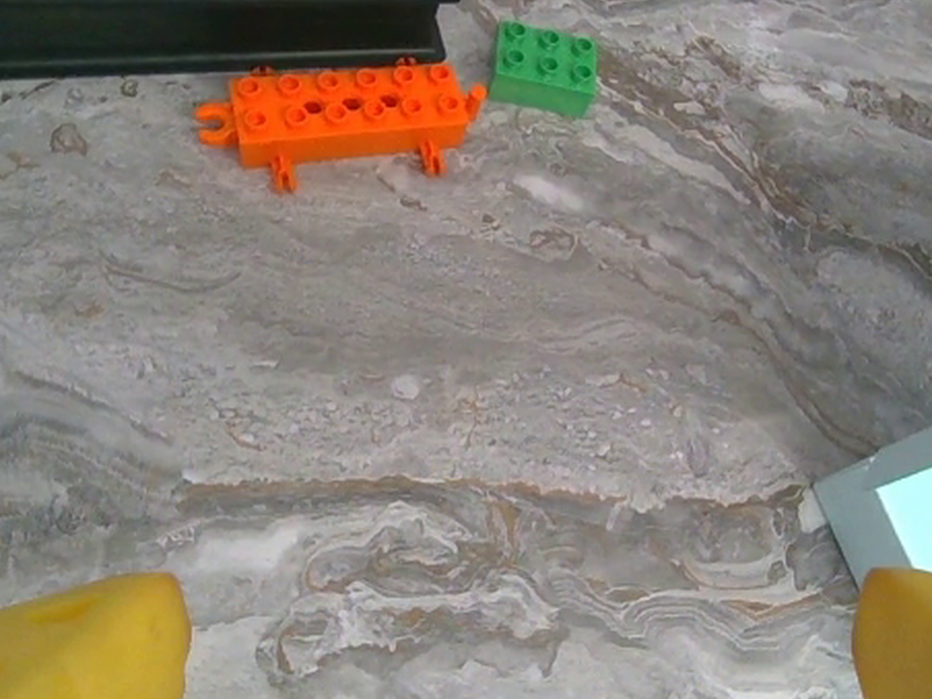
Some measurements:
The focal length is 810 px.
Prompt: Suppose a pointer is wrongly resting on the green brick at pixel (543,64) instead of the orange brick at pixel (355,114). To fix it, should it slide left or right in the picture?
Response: left

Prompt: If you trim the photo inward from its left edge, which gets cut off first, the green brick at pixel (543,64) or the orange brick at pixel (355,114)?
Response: the orange brick

